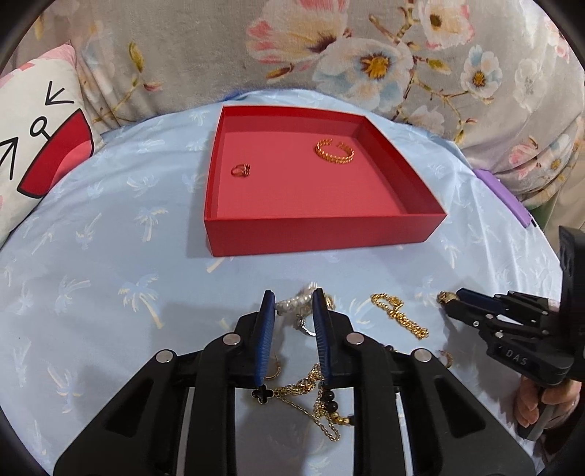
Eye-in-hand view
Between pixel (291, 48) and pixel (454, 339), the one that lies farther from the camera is pixel (291, 48).
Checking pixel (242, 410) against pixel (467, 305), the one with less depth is pixel (242, 410).
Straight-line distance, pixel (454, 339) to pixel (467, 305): 35 mm.
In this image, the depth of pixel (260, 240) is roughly 180 mm.
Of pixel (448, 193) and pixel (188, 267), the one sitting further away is pixel (448, 193).
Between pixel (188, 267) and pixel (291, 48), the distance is 408 mm.
